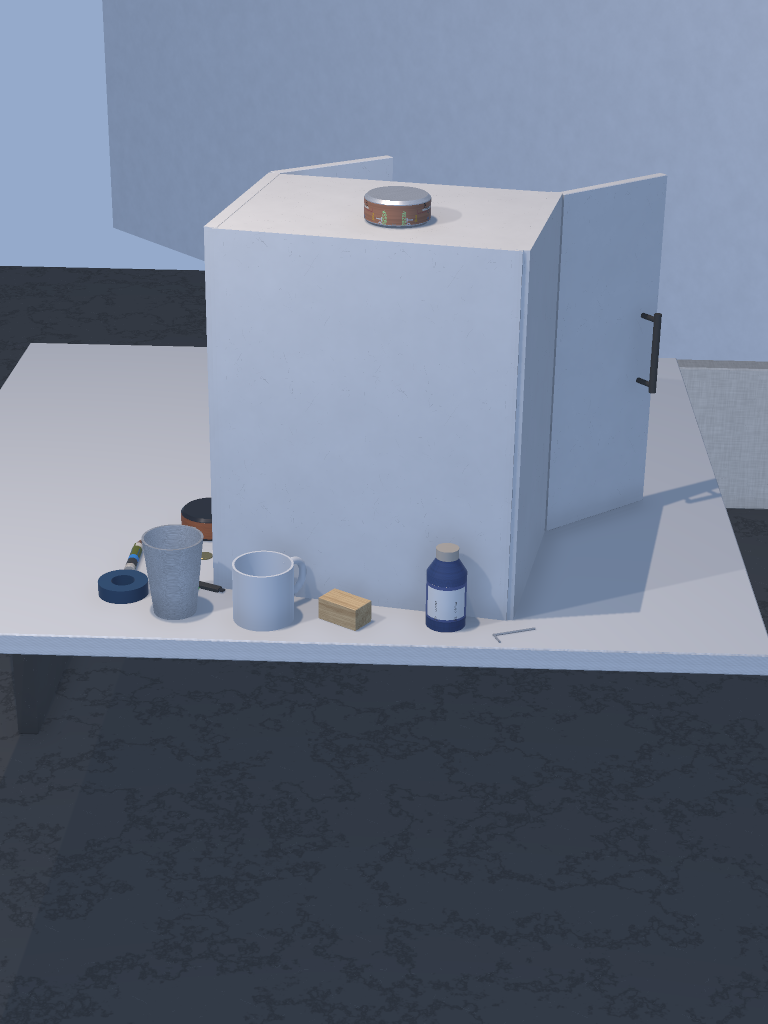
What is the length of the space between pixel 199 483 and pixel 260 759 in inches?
44.08

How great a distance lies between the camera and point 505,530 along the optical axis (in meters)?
2.374

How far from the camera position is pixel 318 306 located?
2.309 meters

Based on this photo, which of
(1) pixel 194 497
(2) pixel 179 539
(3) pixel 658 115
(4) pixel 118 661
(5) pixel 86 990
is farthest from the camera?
(3) pixel 658 115

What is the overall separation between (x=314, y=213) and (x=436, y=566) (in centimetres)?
48.1

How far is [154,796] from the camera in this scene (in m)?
3.672

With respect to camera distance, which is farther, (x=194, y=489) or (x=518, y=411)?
(x=194, y=489)

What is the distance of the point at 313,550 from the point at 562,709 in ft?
5.495

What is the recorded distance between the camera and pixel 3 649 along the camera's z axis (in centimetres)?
238.4

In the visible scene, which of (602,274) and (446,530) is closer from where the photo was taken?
(446,530)

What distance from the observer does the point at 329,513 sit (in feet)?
7.944

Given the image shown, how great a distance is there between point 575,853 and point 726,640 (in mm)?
1229

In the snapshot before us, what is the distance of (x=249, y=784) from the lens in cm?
371.7

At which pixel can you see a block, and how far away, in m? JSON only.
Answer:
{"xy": [344, 609], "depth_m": 2.392}

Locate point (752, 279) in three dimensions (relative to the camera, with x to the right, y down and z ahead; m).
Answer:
(1.028, -0.649, 5.137)

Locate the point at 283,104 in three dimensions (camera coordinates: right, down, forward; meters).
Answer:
(-0.355, -1.438, 6.495)

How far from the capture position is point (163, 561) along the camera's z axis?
2371mm

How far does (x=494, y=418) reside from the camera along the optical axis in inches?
91.19
